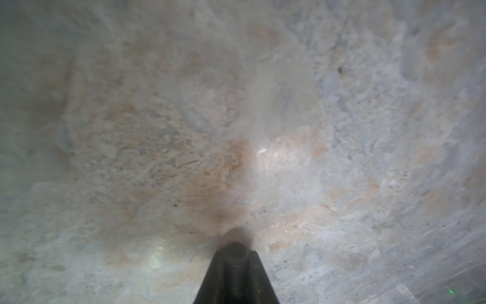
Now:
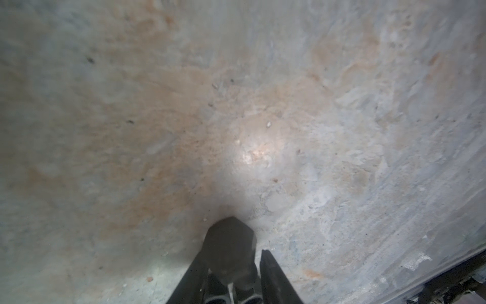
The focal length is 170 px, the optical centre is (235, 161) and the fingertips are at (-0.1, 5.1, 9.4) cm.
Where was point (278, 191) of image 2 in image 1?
[286, 267]
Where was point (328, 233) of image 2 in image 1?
[323, 292]
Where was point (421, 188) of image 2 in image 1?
[411, 266]
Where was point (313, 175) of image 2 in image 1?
[315, 258]
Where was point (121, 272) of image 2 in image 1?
out of view
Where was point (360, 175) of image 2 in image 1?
[355, 258]
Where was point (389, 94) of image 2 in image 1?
[386, 213]
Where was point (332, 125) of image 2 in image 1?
[336, 231]
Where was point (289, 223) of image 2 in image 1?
[291, 285]
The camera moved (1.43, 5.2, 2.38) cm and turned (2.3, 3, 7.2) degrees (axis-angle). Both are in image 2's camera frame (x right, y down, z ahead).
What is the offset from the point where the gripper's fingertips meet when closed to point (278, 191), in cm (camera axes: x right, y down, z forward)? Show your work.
Match in image 1: (286, 267)
Lens distortion: small, but non-square pixels can throw off triangulation
Depth by eye: about 8.9 cm
Right of the camera = (x - centre x) * depth / focal length = (278 - 235) * 8.9 / 170 = 2.3 cm
Down from the camera = (y - centre y) * depth / focal length = (191 - 161) * 8.9 / 170 = 1.6 cm
From the fingertips = (right, down, depth) - fingertips = (2.3, 1.6, 8.9) - (-0.1, 5.1, 9.4) = (2.4, -3.5, -0.5) cm
If I closed now, would that point be between the fingertips? no
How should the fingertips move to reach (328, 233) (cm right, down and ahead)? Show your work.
Match in image 1: (323, 292)
Lens distortion: small, but non-square pixels can throw off triangulation
Depth by eye: about 11.8 cm
Right of the camera: about 6.5 cm
Down from the camera: about 4.7 cm
From the fingertips = (right, down, depth) - fingertips = (6.5, 4.7, 11.8) - (-0.1, 5.1, 9.4) = (6.6, -0.4, 2.4) cm
If I closed now, would that point be between the fingertips? no
